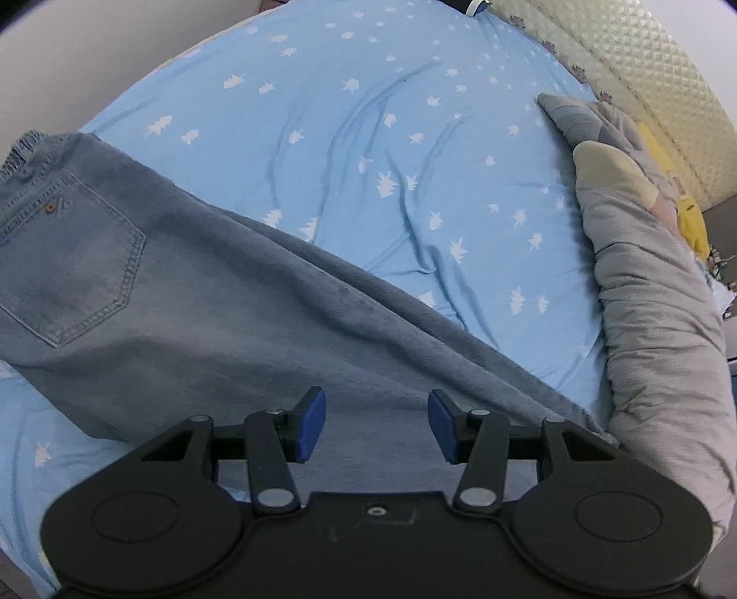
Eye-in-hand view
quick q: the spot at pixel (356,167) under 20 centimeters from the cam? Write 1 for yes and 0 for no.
0
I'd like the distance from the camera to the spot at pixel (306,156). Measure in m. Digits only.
0.397
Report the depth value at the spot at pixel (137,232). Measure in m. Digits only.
0.233
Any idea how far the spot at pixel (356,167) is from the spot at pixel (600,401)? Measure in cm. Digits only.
52.4
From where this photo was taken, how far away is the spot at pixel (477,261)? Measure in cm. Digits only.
44.4
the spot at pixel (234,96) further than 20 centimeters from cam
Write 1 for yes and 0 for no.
1
